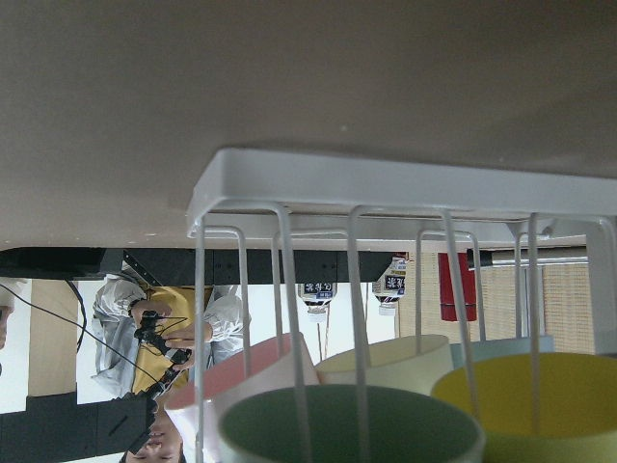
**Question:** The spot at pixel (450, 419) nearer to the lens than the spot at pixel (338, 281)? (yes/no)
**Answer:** Yes

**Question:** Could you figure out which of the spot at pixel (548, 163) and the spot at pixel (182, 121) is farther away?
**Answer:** spot at pixel (548, 163)

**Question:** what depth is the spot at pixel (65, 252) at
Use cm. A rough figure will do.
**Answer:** 54

